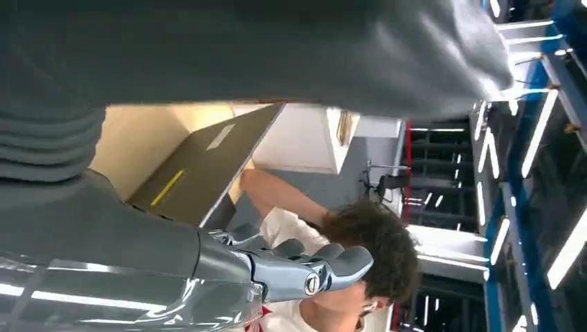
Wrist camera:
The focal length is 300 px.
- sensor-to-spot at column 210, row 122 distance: 0.7 metres
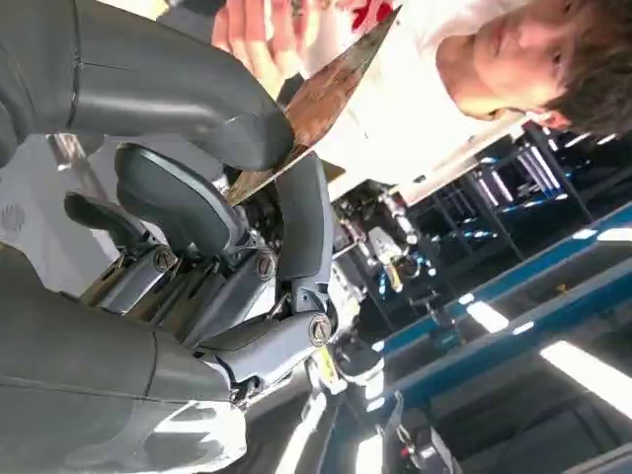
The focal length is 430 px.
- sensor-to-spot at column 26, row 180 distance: 1.3 metres
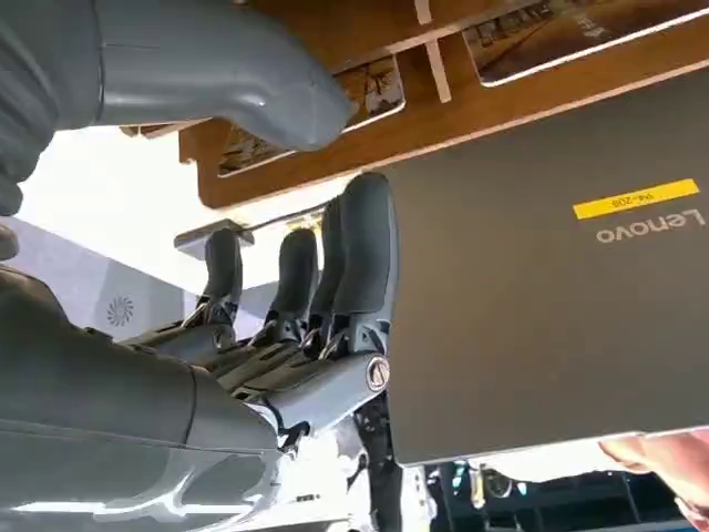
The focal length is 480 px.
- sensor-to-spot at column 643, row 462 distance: 0.7 metres
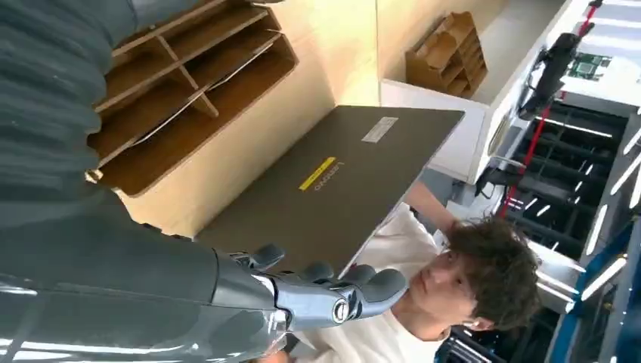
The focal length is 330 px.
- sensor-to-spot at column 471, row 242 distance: 0.7 metres
